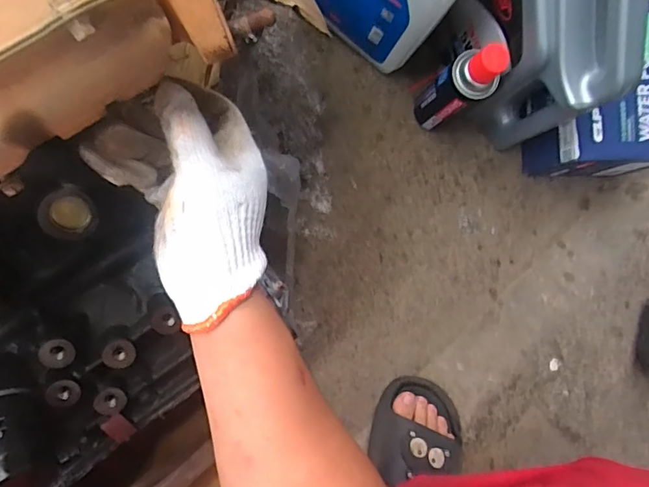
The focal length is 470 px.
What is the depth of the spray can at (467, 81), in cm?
59.3
